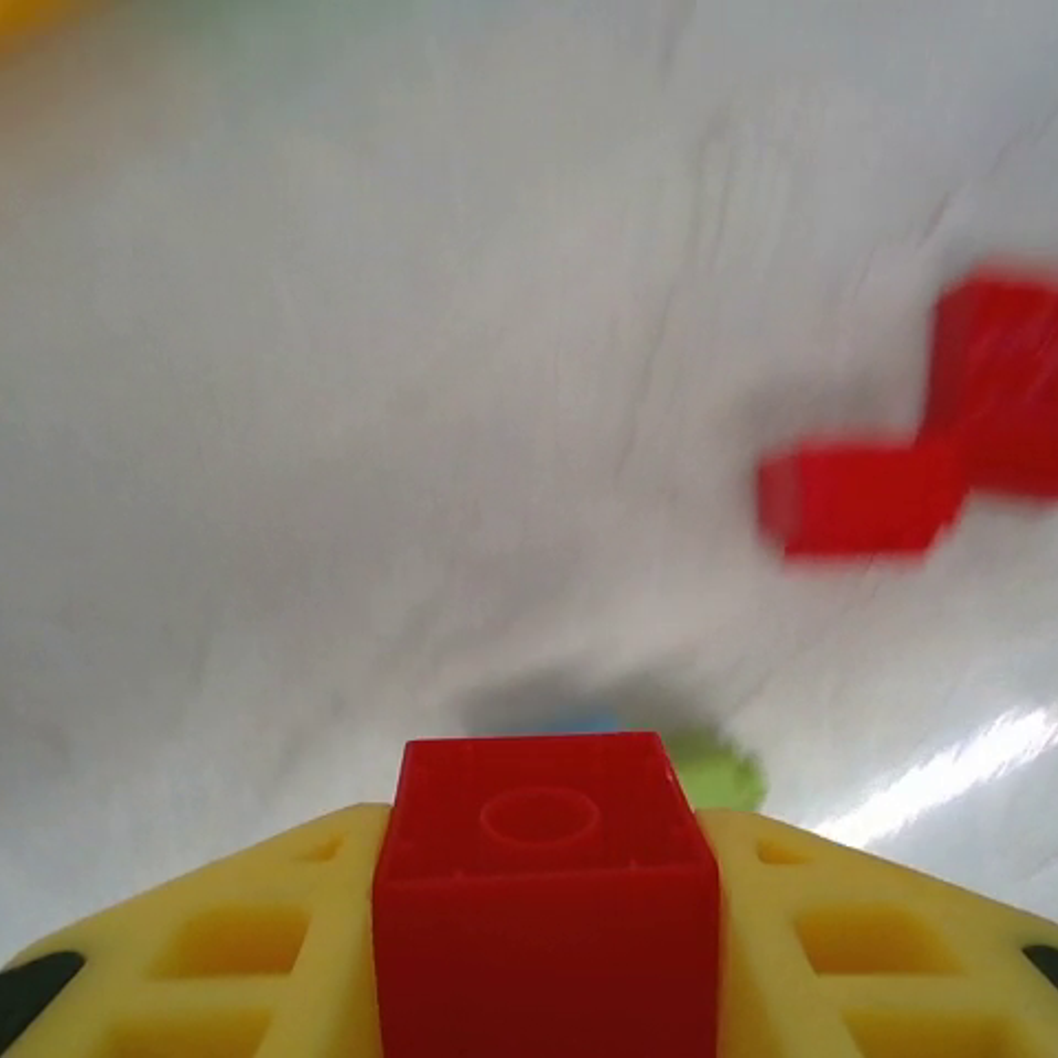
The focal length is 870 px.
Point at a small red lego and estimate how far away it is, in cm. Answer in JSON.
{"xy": [547, 891], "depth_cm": 6.8}
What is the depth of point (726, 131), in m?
0.200
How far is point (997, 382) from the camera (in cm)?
18.1
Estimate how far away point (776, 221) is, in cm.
19.9
